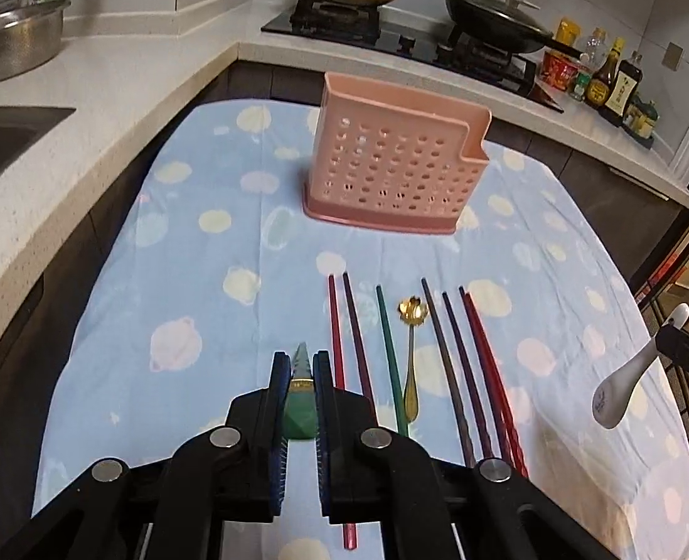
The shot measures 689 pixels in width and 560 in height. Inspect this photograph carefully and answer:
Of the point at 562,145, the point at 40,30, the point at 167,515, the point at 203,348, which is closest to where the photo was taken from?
the point at 167,515

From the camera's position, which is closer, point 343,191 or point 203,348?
point 203,348

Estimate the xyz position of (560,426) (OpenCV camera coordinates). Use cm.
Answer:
(20.7, 13.9, 30.6)

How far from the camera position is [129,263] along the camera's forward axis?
12.35 inches

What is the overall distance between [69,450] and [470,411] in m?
0.312

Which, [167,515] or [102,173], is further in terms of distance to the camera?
[102,173]

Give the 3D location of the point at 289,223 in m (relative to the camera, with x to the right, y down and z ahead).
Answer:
(-0.057, -0.058, 0.396)

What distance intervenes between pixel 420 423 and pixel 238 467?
0.796ft

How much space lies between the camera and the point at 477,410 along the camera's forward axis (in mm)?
300

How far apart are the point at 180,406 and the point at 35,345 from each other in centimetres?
16.3

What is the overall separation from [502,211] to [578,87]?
896 millimetres

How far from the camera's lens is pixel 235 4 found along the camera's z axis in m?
0.881

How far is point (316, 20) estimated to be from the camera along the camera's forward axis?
806 millimetres

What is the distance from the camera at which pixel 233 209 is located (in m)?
0.390

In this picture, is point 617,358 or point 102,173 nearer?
point 102,173

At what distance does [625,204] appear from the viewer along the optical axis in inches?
33.61

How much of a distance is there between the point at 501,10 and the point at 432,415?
95.5cm

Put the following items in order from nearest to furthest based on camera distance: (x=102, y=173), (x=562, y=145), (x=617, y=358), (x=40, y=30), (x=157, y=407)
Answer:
(x=157, y=407), (x=102, y=173), (x=617, y=358), (x=40, y=30), (x=562, y=145)

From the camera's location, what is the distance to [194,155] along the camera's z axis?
1.450 ft

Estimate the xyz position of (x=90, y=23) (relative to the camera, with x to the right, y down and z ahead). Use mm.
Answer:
(-550, -572, 575)

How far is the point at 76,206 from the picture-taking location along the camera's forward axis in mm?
297

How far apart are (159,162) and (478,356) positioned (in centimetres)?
42.3

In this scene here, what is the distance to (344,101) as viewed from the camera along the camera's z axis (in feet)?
1.018
